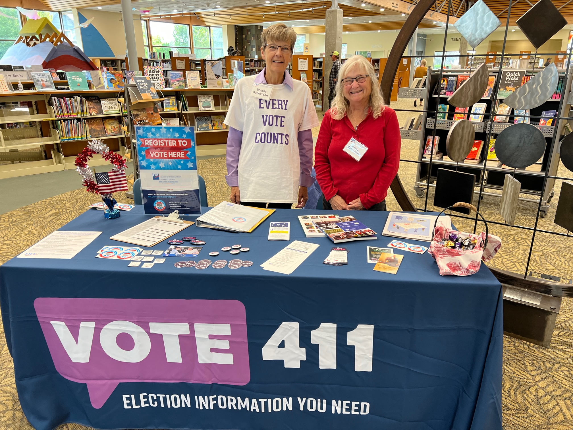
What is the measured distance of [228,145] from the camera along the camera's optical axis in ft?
7.61

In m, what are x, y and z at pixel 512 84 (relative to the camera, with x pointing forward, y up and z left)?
(4.19, 1.43, -2.47)

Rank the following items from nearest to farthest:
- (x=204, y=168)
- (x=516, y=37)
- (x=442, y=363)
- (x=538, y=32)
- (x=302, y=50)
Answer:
1. (x=442, y=363)
2. (x=538, y=32)
3. (x=204, y=168)
4. (x=516, y=37)
5. (x=302, y=50)

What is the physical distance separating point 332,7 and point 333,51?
1.24 m

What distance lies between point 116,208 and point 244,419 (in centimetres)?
123

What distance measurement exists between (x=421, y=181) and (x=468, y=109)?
1034 mm

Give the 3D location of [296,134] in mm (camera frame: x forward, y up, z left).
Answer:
(2209, 465, -55)

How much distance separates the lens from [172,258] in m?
1.57

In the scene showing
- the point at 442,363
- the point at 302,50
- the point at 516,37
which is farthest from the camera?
the point at 302,50

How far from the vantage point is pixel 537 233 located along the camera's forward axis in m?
3.88

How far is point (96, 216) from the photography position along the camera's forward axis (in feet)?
6.66

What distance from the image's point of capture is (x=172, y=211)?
1987 mm

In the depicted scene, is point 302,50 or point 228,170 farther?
point 302,50

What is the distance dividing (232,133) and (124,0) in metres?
6.34

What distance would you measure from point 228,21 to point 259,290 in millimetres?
20139

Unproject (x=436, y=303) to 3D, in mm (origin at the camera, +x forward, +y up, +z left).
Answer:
(1396, -322, -546)

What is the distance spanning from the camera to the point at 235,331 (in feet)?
4.91

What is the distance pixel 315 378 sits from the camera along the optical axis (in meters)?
1.52

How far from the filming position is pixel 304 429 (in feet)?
5.17

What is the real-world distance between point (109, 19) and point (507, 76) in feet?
50.1

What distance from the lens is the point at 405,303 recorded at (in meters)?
1.40

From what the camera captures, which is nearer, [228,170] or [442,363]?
[442,363]

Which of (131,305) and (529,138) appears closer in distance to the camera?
(131,305)
